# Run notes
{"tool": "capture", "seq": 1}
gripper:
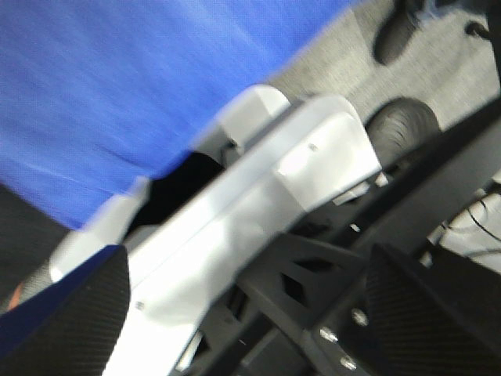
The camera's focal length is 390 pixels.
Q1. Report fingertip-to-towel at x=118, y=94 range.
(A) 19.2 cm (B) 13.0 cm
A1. B

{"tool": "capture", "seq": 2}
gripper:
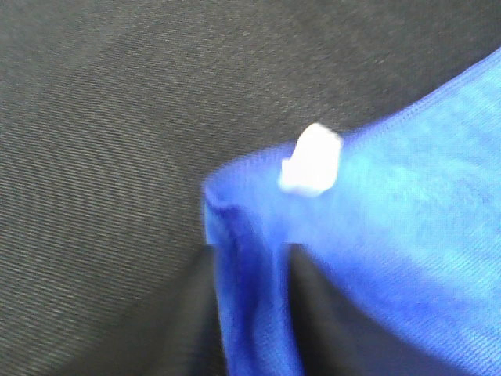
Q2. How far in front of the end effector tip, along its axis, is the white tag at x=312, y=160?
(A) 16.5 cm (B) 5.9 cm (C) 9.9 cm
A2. B

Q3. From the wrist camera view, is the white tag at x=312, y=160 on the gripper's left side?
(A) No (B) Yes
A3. A

